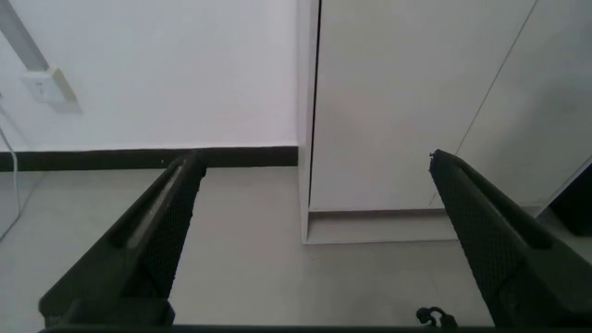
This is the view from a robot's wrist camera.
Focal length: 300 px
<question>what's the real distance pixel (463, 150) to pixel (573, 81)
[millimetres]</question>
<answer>About 152 mm</answer>
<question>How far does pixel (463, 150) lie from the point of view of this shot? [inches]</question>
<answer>About 18.1 in</answer>
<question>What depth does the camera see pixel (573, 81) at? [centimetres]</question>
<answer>About 38.8 cm</answer>
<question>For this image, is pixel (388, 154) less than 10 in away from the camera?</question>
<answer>No</answer>
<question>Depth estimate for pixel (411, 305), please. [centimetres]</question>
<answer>About 56.1 cm</answer>
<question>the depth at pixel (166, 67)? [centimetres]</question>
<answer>About 60.4 cm</answer>
